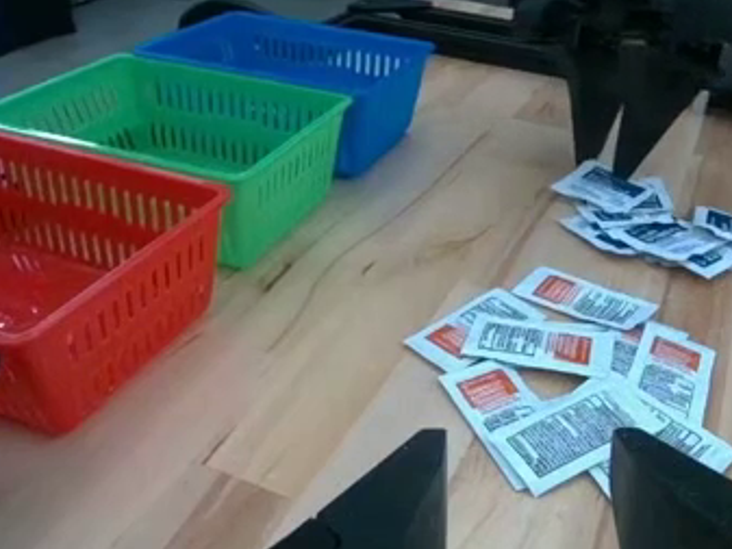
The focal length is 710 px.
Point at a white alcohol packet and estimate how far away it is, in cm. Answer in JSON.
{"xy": [598, 304], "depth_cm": 33.5}
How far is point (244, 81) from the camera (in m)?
0.389
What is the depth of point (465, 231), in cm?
38.6
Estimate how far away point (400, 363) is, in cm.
29.6
